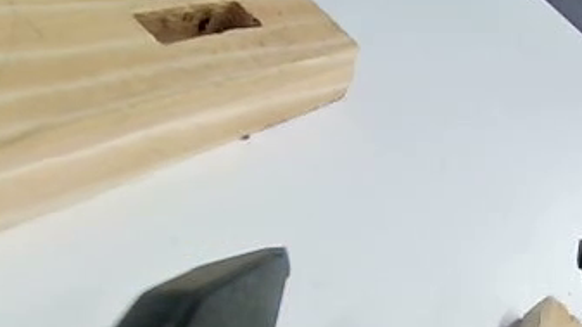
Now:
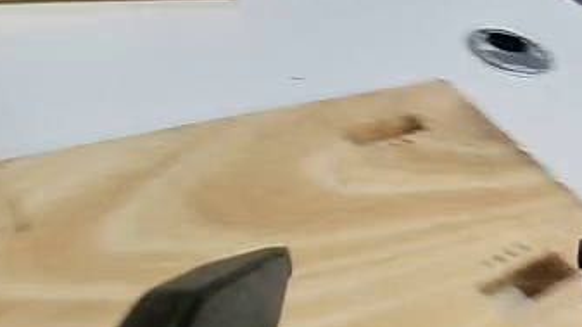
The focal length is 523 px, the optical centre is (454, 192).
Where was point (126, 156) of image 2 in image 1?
out of view
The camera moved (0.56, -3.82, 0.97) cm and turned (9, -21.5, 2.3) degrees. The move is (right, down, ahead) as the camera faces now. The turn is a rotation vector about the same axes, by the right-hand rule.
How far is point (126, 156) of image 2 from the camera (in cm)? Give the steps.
Same point in image 1: out of view, so can't triangulate
Estimated depth ≈ 19.2 cm
